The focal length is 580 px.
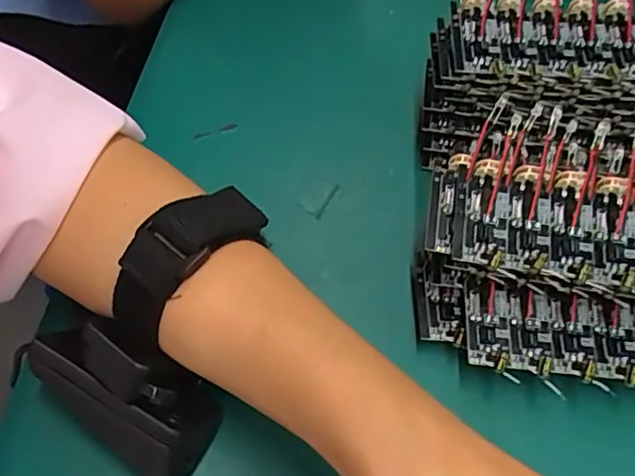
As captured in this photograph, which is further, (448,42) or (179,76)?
(179,76)

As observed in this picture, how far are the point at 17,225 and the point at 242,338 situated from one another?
8.8cm

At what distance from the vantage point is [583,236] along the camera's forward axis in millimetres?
231

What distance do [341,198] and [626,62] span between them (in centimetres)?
28.9

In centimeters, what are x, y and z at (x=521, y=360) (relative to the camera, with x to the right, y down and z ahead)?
(7.6, 4.6, 22.6)

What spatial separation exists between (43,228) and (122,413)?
0.070 m

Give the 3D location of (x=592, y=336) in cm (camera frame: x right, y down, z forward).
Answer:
(10.5, 3.8, 23.4)

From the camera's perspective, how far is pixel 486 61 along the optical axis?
256 mm

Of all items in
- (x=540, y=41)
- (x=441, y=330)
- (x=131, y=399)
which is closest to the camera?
(x=131, y=399)

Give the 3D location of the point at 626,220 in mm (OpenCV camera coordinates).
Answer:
(117, -7, 235)

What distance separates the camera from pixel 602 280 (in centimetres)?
22.4

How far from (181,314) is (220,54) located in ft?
1.170

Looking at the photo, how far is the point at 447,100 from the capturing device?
0.289 metres

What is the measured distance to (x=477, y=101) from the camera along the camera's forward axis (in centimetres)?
28.2

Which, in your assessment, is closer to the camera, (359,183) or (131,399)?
(131,399)

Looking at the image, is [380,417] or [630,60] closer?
[380,417]

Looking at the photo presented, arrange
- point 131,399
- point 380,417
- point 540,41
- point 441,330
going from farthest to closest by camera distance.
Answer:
point 540,41 → point 441,330 → point 131,399 → point 380,417

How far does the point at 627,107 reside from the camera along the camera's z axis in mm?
273

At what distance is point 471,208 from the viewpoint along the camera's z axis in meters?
0.232

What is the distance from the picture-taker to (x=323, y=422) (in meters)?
0.156

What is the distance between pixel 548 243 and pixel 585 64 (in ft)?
0.278

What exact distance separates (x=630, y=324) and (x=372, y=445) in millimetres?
140

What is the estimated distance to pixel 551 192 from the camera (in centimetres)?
23.9
